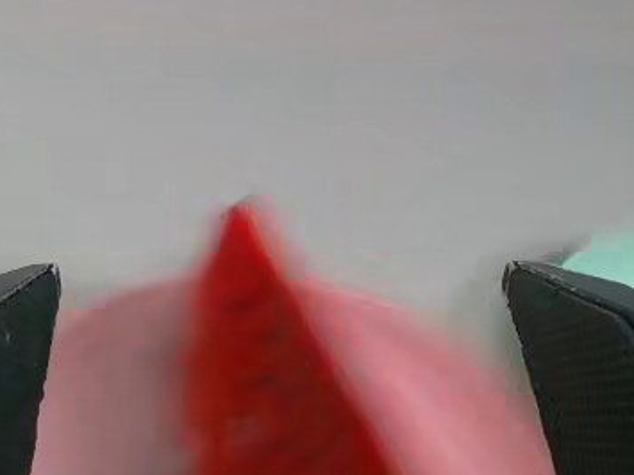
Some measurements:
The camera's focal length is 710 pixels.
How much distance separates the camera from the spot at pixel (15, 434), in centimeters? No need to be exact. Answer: About 8 centimeters from the camera.
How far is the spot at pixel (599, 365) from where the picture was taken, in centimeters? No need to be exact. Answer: I'd say 8 centimeters.
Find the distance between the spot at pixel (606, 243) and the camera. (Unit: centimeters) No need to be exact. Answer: About 32 centimeters.
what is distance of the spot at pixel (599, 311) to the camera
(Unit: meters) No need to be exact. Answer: That's 0.08 meters.
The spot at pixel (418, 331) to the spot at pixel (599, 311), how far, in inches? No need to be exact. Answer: Roughly 8 inches in a straight line.
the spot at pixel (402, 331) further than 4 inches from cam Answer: yes
